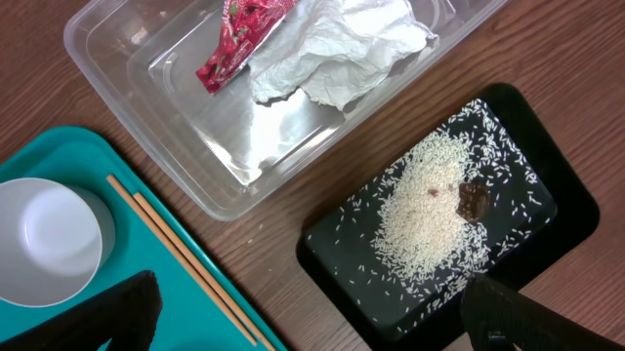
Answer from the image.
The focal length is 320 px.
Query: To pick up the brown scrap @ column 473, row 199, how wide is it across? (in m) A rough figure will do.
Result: 0.03 meters
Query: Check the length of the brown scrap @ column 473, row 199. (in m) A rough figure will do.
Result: 0.05 meters
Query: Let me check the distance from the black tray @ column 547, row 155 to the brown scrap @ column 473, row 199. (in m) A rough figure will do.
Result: 0.09 meters
